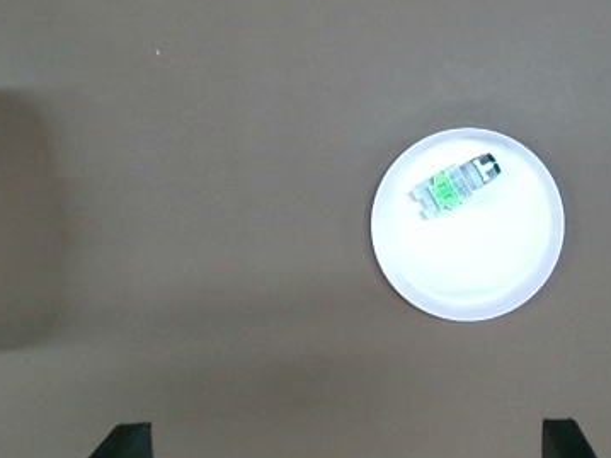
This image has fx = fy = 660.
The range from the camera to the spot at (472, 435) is 0.645 metres.
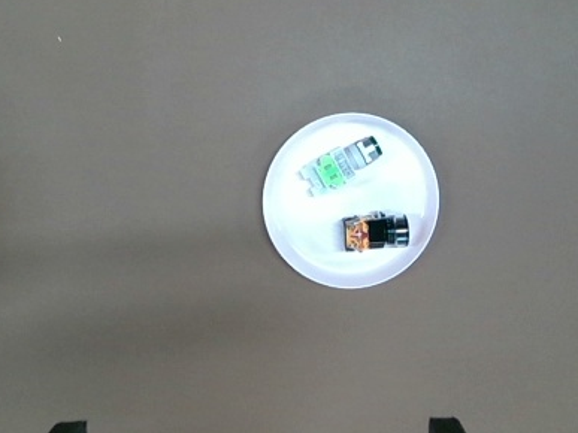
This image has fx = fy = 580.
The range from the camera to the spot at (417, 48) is 0.600 metres.
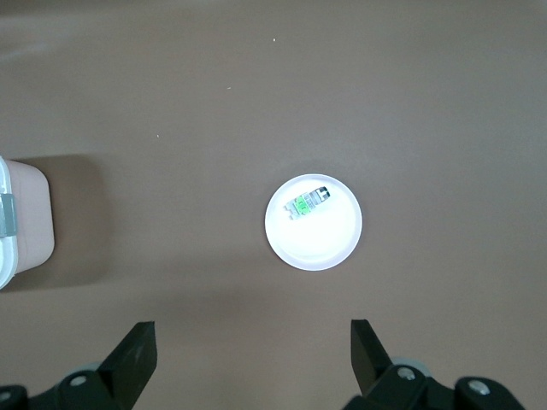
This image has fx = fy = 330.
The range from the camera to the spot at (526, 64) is 0.640 metres.
